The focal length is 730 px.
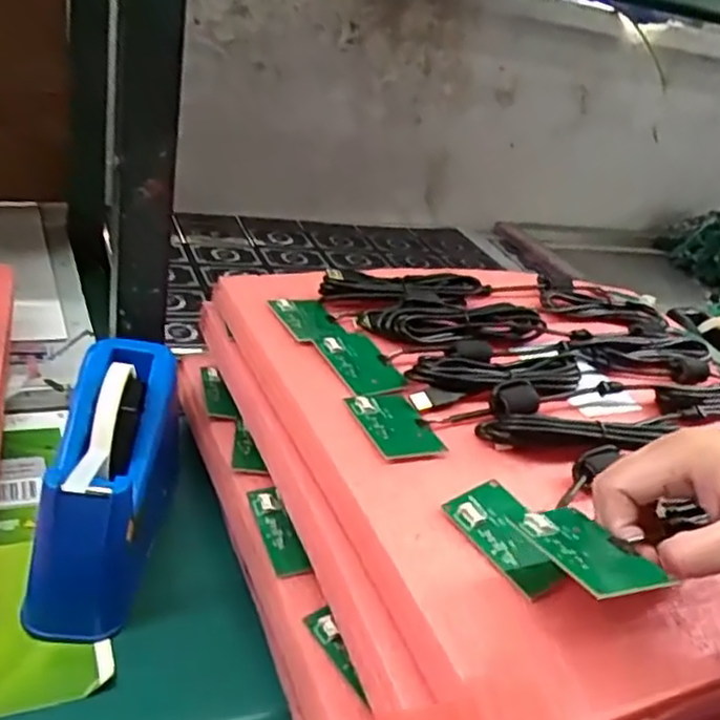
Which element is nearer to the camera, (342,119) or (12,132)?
(12,132)

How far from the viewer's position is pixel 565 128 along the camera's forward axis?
47.20 inches

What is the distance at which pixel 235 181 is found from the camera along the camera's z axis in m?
1.00

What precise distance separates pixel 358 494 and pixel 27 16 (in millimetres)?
536

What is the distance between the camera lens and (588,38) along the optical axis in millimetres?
1112

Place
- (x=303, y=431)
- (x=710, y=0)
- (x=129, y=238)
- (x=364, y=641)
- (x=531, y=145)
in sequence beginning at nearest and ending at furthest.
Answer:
(x=364, y=641)
(x=303, y=431)
(x=129, y=238)
(x=710, y=0)
(x=531, y=145)

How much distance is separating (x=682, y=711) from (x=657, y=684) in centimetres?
1.8

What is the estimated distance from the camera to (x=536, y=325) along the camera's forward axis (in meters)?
0.61

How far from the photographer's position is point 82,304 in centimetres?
73.1

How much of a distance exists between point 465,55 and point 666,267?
528 mm

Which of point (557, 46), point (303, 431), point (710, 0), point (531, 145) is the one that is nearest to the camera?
point (303, 431)

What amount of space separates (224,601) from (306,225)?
66.1cm

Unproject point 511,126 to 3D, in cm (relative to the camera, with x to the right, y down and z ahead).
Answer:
(23.7, -36.6, 114.1)

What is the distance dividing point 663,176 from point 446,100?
561mm

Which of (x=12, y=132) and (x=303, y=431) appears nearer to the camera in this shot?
(x=303, y=431)

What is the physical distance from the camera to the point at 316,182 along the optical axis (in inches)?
41.16

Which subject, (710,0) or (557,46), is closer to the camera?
(710,0)

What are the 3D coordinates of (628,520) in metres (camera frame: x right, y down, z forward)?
(0.131, 0.078, 0.356)

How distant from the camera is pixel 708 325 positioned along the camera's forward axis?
823mm

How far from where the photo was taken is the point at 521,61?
107.9 centimetres

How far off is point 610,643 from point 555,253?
963mm

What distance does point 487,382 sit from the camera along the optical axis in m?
0.52

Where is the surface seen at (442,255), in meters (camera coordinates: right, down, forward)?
(0.121, -0.154, 1.072)
